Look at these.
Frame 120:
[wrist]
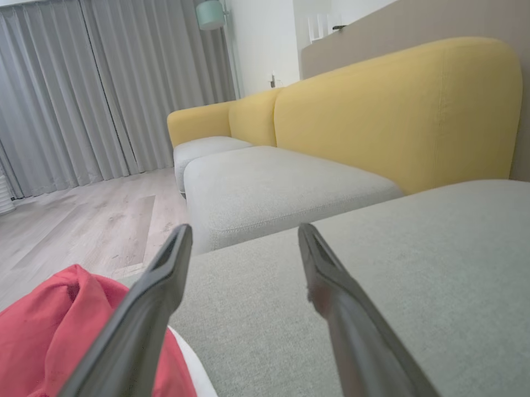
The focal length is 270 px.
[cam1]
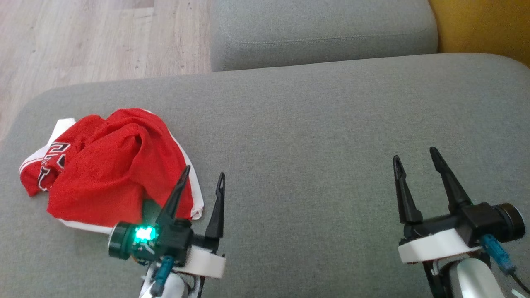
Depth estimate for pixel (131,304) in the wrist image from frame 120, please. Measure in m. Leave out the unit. 0.061
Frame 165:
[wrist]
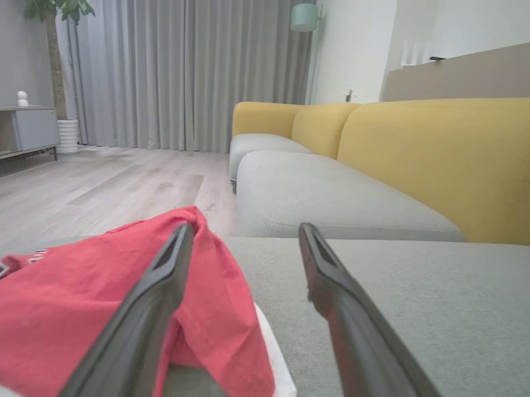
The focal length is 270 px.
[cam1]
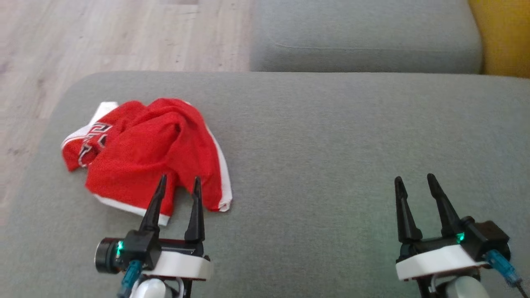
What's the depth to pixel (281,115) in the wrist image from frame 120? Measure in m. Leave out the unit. 1.574
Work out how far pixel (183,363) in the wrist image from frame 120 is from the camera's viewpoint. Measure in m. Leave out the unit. 0.212
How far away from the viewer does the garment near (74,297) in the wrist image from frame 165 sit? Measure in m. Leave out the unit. 0.172
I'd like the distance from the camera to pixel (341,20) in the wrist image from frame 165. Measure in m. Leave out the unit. 2.553
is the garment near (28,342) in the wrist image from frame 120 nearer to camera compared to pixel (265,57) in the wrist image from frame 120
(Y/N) Y
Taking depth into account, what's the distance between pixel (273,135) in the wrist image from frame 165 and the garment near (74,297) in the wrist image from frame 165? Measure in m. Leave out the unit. 2.593
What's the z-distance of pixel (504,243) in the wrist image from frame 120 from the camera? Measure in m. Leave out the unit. 0.345
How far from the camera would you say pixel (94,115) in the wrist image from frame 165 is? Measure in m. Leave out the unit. 3.318
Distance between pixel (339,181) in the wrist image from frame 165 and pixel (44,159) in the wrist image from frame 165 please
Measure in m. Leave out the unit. 2.899
